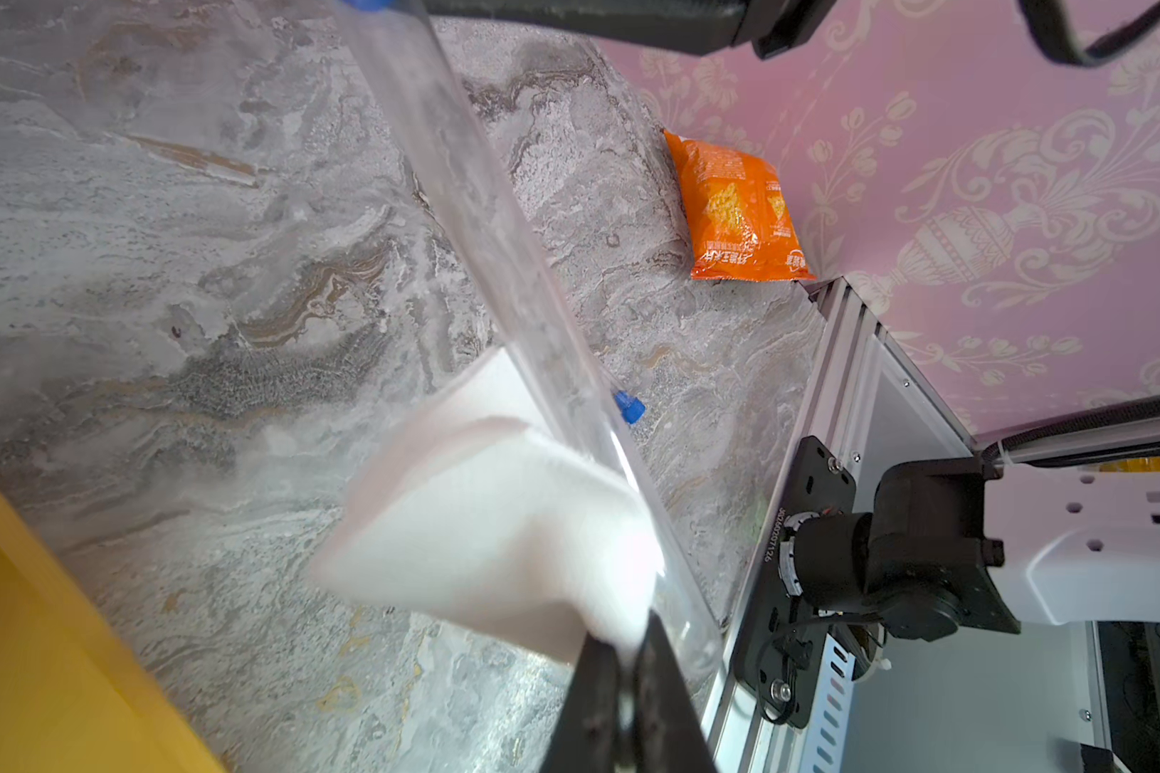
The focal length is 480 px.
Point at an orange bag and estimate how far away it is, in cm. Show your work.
Pixel: (744, 209)
Edge pixels: (686, 215), (783, 196)
Size in pixels = √((783 - 686)² + (215 - 196)²) = 99 px
Physical size ≈ 9.0 cm
Distance from the camera = focal length · physical size / size in pixels = 480 · 9.0 / 99 = 43.6 cm
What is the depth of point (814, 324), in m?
0.496
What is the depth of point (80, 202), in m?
0.210
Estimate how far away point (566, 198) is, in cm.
36.2
